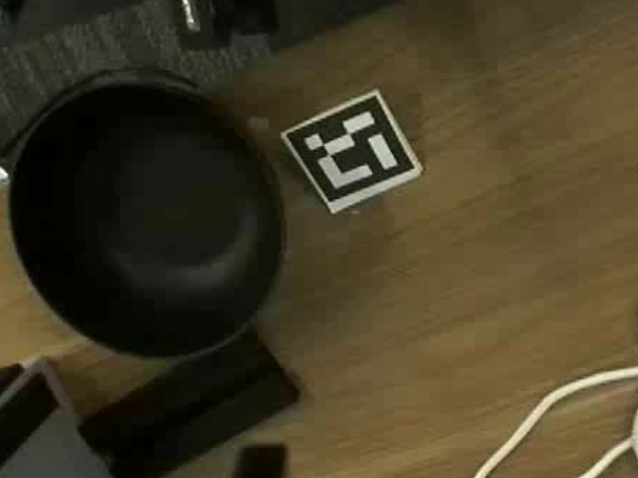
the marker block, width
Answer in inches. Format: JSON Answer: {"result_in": 2.7}
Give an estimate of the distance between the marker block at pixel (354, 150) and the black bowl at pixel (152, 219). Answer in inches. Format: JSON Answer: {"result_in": 5.9}
